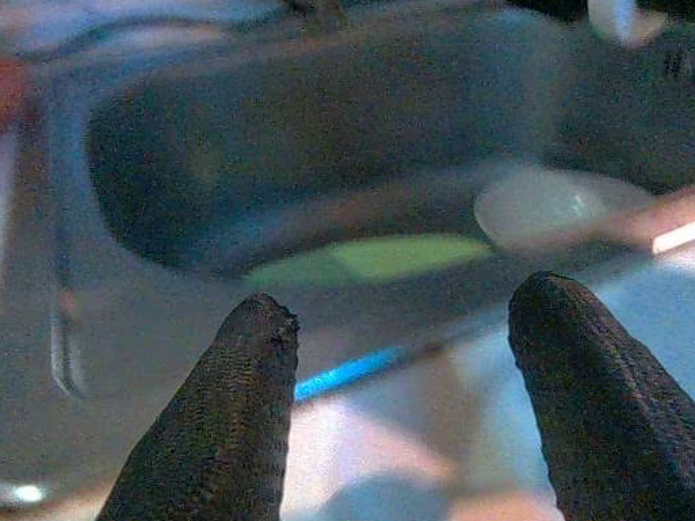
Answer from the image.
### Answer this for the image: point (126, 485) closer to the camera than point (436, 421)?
yes

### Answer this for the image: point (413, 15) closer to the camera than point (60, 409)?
no

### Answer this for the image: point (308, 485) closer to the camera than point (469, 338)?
yes

